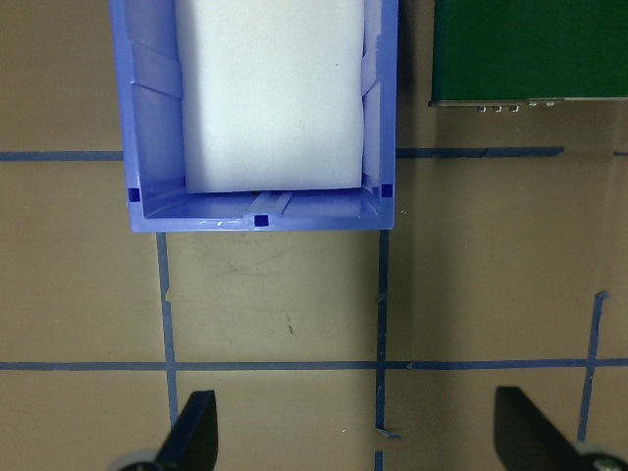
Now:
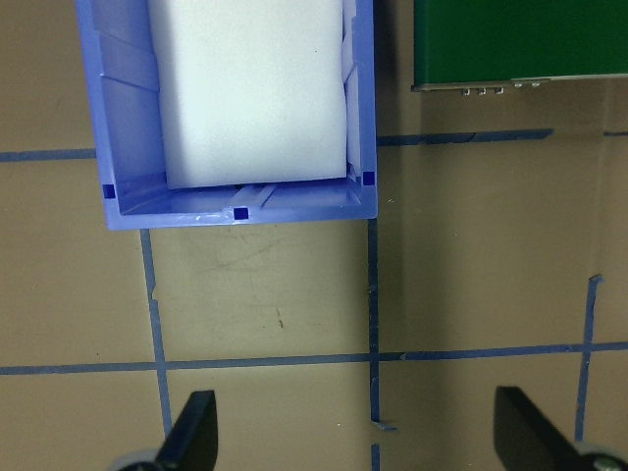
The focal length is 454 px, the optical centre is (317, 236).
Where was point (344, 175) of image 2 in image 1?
[359, 185]
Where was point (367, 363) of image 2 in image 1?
[374, 371]
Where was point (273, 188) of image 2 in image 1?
[289, 196]
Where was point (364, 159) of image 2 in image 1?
[383, 172]
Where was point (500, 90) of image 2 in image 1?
[515, 108]
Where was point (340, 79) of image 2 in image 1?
[359, 92]
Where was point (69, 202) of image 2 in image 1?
[88, 203]
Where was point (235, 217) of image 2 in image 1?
[256, 224]
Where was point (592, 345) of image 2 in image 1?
[596, 361]
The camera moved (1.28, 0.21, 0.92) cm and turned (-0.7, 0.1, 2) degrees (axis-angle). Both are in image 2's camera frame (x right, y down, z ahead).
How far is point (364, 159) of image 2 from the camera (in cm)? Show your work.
In image 1: (383, 172)
Lens distortion: small
Corrected for the turn = (383, 172) rotated by (0.7, -0.1, -2) degrees = (380, 164)
Parallax in x = 380 − 364 = 16 px
Pixels from centre = 380 − 317 = 63 px
Depth = (focal length × move right − pixels from centre × move ahead) ÷ parallax = (454 × 1.28 − 63 × 0.92) ÷ 16 = (581.12 − 57.96) ÷ 16 = 523.16 ÷ 16 = 32.7 cm
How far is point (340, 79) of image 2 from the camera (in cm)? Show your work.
In image 1: (359, 92)
Lens distortion: small
Corrected for the turn = (359, 92) rotated by (0.7, -0.1, -2) degrees = (353, 85)
Parallax in x = 353 − 340 = 13 px
Pixels from centre = 353 − 317 = 36 px
Depth = (focal length × move right − pixels from centre × move ahead) ÷ parallax = (454 × 1.28 − 36 × 0.92) ÷ 13 = (581.12 − 33.12) ÷ 13 = 548 ÷ 13 = 42.2 cm
